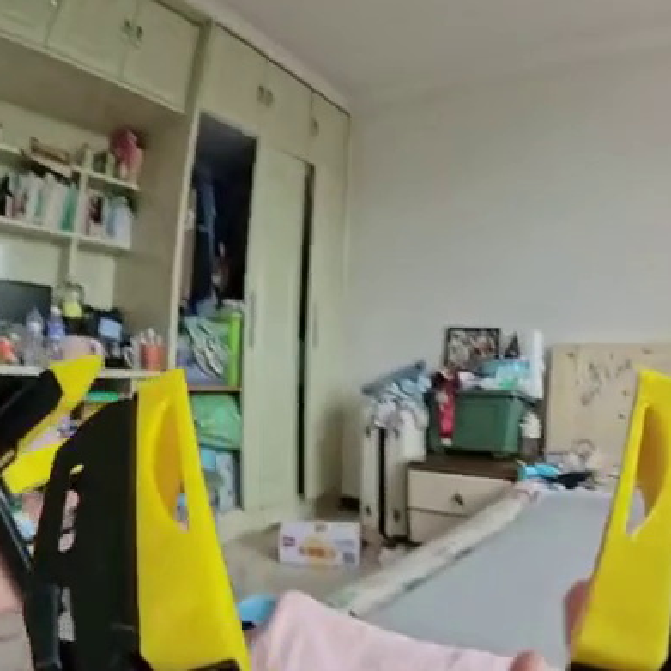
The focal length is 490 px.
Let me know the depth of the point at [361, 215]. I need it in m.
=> ~4.505 m.
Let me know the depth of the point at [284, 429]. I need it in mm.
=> ~3863 mm.
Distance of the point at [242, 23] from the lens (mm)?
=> ~3697 mm.
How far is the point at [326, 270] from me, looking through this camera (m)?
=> ~4.335 m.
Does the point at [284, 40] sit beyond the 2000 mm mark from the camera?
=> Yes.
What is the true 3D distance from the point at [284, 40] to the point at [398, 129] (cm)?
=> ~133.5 cm.
